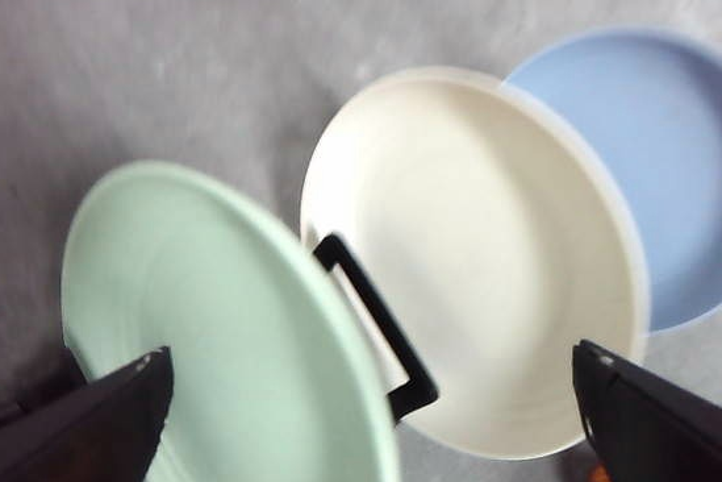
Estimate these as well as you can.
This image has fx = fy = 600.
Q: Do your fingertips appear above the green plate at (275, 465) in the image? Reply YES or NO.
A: YES
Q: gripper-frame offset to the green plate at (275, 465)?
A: left by 3.8 cm, down by 9.1 cm and forward by 7.4 cm
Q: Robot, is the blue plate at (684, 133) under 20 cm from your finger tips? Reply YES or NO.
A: NO
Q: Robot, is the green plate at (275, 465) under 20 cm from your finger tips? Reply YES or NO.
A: YES
